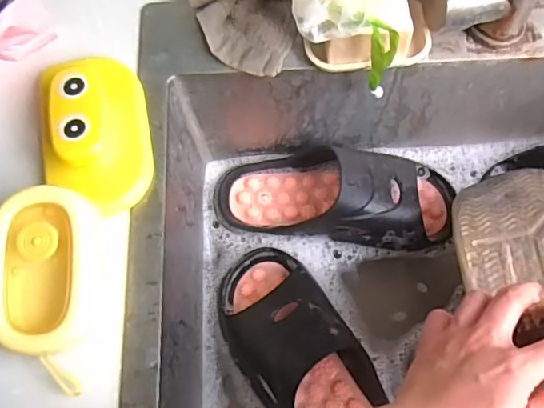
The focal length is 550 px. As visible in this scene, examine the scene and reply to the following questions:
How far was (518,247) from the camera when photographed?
424 millimetres

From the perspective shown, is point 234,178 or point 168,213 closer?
point 168,213

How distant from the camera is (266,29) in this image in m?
0.46

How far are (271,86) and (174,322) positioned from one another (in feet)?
0.69

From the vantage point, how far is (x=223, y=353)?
20.36 inches

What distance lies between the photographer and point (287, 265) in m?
0.54

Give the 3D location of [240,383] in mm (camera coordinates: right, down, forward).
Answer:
(-28, 163, 509)

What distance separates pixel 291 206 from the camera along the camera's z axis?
1.844ft

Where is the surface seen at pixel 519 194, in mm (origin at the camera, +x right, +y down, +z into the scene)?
(213, -8, 465)

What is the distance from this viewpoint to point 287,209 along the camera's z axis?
56.1 centimetres

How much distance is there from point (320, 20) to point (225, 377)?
12.71 inches

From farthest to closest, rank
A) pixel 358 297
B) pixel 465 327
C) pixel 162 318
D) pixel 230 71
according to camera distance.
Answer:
1. pixel 358 297
2. pixel 230 71
3. pixel 162 318
4. pixel 465 327

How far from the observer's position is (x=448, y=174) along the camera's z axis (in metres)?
0.57

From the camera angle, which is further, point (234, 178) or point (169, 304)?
point (234, 178)

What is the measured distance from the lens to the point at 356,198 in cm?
50.9

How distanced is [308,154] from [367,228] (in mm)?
101

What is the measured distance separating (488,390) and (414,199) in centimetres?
25.4

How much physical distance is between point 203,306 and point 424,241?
22.1 centimetres

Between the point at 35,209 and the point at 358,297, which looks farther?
the point at 358,297

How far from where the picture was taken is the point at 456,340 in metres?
0.33

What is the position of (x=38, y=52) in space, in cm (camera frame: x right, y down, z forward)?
(-19.1, -12.5, 46.4)

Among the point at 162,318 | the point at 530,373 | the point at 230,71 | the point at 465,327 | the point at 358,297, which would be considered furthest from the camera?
the point at 358,297

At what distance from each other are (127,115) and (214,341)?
0.23 metres
